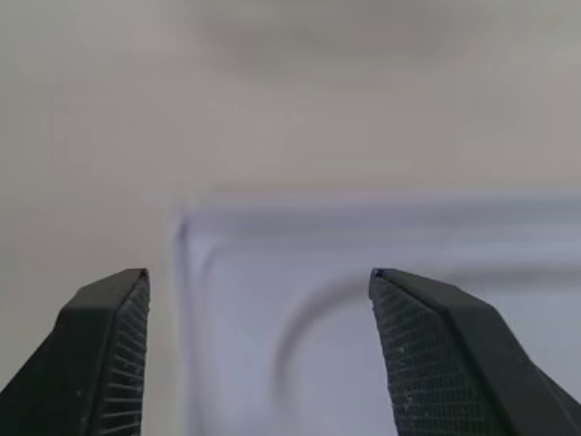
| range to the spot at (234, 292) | 7 inches. |
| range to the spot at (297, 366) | 6 inches. |
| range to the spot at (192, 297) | 7 inches. |
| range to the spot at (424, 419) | 3 inches. |
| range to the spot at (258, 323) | 7 inches. |
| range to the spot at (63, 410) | 2 inches. |
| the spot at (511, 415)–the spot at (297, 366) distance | 4 inches. |
